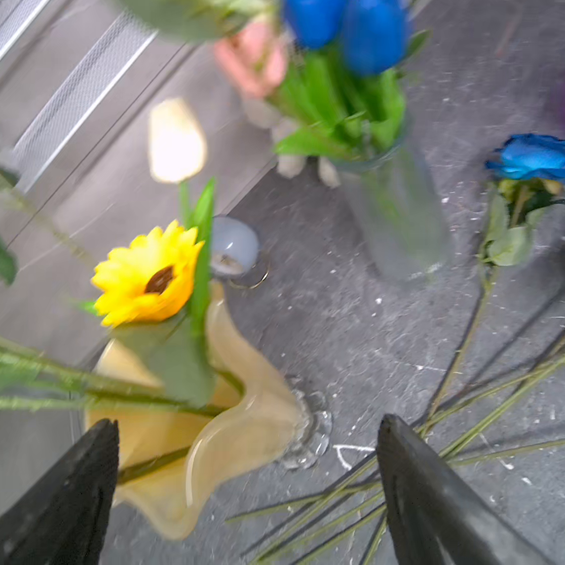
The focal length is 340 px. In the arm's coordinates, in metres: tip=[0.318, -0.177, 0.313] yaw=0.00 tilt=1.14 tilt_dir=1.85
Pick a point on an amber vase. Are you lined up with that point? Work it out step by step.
Amber vase: at (233, 446)
Going straight down, the gripper lands at: (418, 476)
Error right in the picture ≈ -0.083 m
Error up in the picture ≈ 0.012 m
Picture right, in the arm's axes = (cos(yaw), sin(yaw)) = (cos(0.00), sin(0.00)) = (1.000, 0.000)
Picture up, in the arm's axes = (-sin(yaw), cos(yaw)) = (0.000, 1.000)
Move = error right × picture right + error up × picture up = -0.083 × (1.000, 0.000) + 0.012 × (0.000, 1.000) = (-0.083, 0.012) m
New position = tip + move = (0.318, -0.177) + (-0.083, 0.012) = (0.235, -0.165) m
Length of the move = √((-0.083)² + 0.012²) = 0.084 m
Lined up (within 0.02 m)? 0.084 ≥ 0.02, so no
